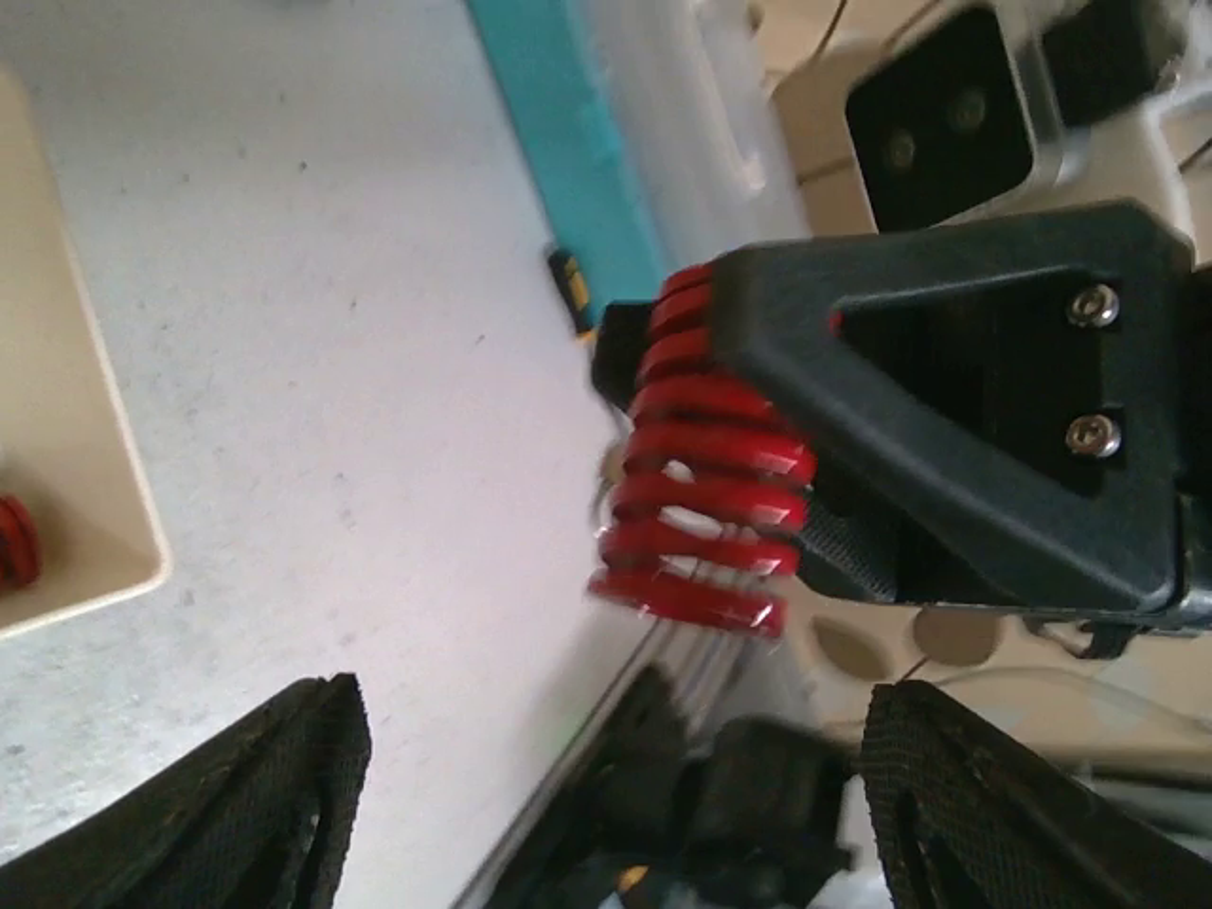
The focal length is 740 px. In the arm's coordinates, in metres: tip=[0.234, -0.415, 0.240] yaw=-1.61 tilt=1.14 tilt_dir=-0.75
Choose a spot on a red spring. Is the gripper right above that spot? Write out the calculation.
Red spring: pixel (692, 550)
Where the gripper would land: (15, 709)
Gap right in the image ≈ -0.006 m (measured in the arm's xy plane; from this camera angle, the point appears right of the landing spot)
Gap up in the image ≈ 0.020 m
Image right, in the arm's axes = (cos(yaw), sin(yaw)) = (cos(-1.61), sin(-1.61)) = (-0.039, -0.999)
Image up, in the arm's axes = (-sin(yaw), cos(yaw)) = (0.999, -0.039)
Move = gap right × image right + gap up × image up = -0.006 × (-0.039, -0.999) + 0.020 × (0.999, -0.039) = (0.020, 0.005) m
Target = tip + move = (0.234, -0.415) + (0.020, 0.005) = (0.254, -0.410) m
Length of the move = √(0.020² + 0.005²) = 0.021 m
Lined up (within 0.02 m)? 0.021 ≥ 0.02, so no
